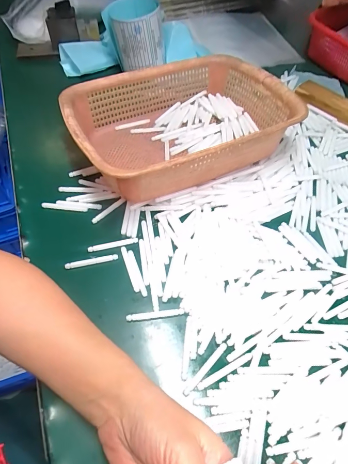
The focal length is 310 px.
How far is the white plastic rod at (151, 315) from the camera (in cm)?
31.0
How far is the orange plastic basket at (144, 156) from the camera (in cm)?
42.9
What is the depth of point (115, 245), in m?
0.36
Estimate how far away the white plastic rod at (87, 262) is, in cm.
34.5
